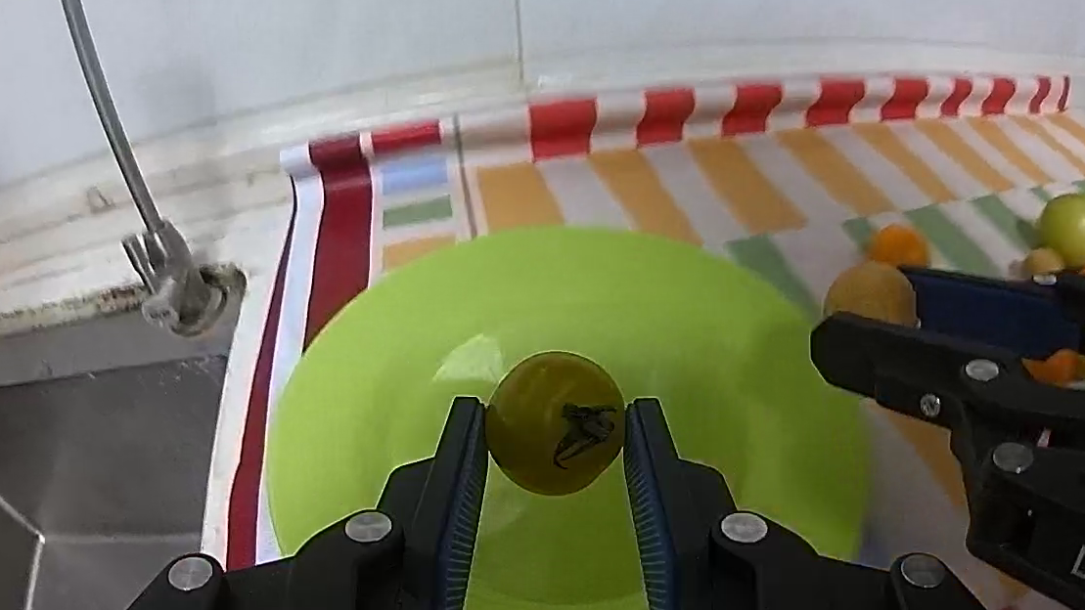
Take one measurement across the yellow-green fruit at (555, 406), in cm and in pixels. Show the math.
Actual size: about 2.9 cm
Opposite edges: (555, 351), (555, 496)
Size in the image = 496 - 351 = 145 px
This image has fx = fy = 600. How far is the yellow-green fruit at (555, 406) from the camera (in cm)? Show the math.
Distance = focal length * actual size / size in the image = 600 * 2.9 / 145 = 12.0 cm
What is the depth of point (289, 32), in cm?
31.7
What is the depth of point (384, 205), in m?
0.356
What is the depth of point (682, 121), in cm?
39.0
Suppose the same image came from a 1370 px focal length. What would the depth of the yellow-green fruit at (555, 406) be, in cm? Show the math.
Distance = focal length * actual size / size in the image = 1370 * 2.9 / 145 = 27.4 cm
